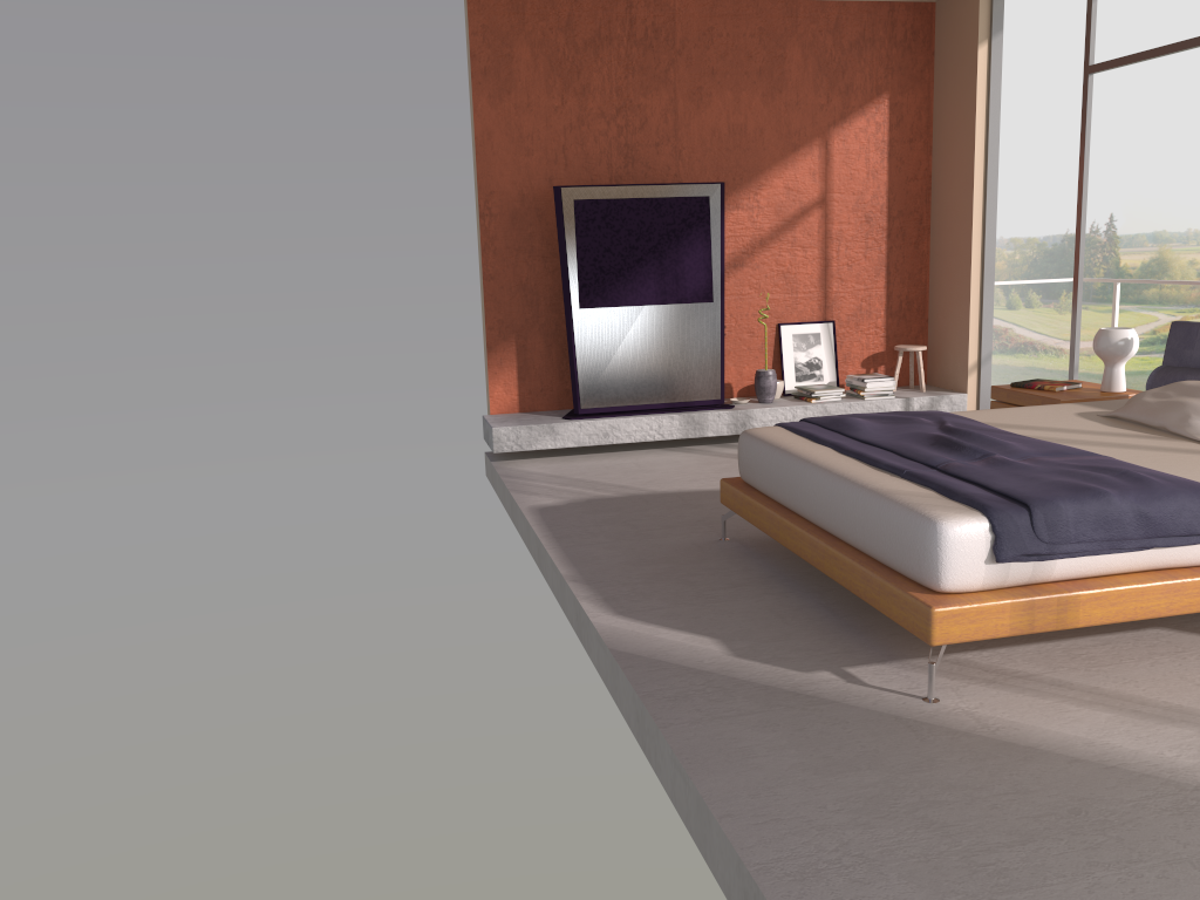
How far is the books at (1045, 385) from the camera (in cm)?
587.2
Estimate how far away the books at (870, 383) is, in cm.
776.2
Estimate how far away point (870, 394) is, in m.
7.774
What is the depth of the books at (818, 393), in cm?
770.9
